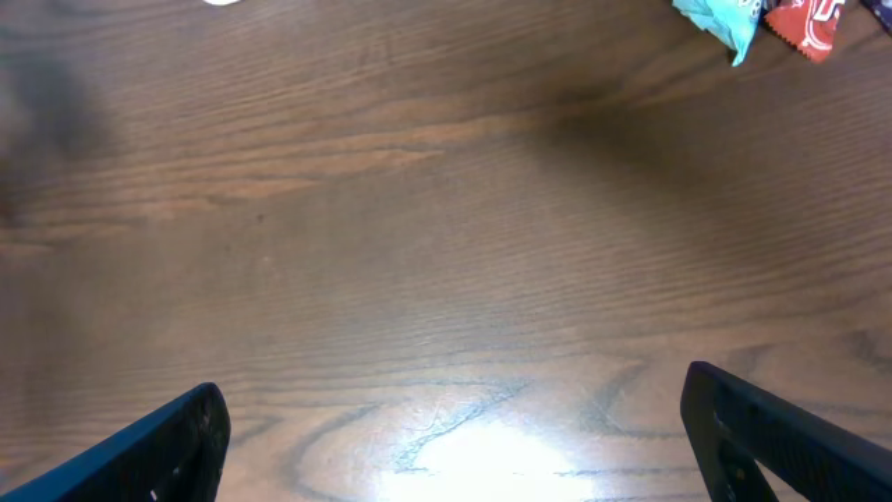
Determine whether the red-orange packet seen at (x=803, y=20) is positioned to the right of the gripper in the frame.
Yep.
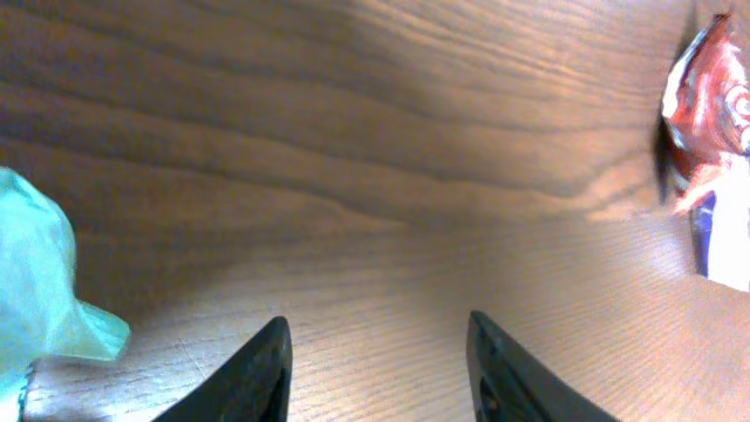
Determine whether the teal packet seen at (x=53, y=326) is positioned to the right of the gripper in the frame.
Nope.
